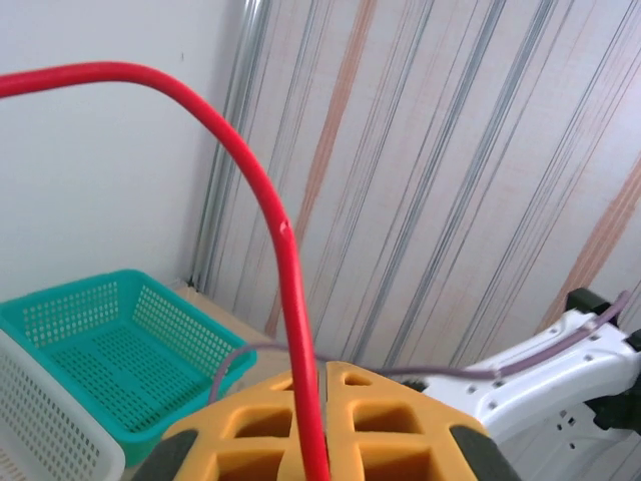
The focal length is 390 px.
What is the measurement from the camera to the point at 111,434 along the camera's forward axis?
46.4 cm

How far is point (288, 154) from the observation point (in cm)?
86.8

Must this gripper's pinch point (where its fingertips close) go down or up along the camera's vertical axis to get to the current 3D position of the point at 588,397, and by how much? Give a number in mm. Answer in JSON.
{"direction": "down", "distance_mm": 101}

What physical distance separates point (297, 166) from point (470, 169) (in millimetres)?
358

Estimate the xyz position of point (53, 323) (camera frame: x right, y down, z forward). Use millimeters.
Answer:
(-458, 148, 673)

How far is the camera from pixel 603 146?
60.5 centimetres

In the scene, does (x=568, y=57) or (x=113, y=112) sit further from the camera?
(x=113, y=112)

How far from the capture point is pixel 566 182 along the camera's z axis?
636 mm

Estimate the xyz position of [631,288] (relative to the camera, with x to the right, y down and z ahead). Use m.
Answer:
(0.506, 0.080, 0.621)

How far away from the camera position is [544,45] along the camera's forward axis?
0.62m

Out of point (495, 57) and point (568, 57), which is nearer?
point (568, 57)

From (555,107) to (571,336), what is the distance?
44.2 centimetres

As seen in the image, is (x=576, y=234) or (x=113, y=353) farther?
(x=113, y=353)

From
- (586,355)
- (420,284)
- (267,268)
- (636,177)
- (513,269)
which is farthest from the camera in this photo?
(267,268)

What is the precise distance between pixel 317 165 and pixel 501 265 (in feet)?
1.35

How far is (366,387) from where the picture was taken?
3.07 inches

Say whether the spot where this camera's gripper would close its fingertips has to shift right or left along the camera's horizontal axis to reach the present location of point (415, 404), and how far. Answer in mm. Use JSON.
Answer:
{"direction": "right", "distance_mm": 17}

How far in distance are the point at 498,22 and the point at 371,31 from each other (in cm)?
22.3

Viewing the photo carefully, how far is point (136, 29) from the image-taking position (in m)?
0.70

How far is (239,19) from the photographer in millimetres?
846

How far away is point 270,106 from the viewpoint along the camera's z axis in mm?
865

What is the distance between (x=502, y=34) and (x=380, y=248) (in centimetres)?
43.2

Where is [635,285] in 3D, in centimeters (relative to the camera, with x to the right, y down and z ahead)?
(51.1, 7.5, 61.8)

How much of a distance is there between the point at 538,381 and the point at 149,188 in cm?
81.3

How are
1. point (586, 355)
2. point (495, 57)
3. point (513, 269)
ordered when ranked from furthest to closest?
point (513, 269), point (495, 57), point (586, 355)

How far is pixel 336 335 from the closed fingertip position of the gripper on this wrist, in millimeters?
819

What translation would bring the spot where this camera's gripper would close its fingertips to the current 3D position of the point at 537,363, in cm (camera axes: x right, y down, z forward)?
(18.6, 7.1, 23.3)
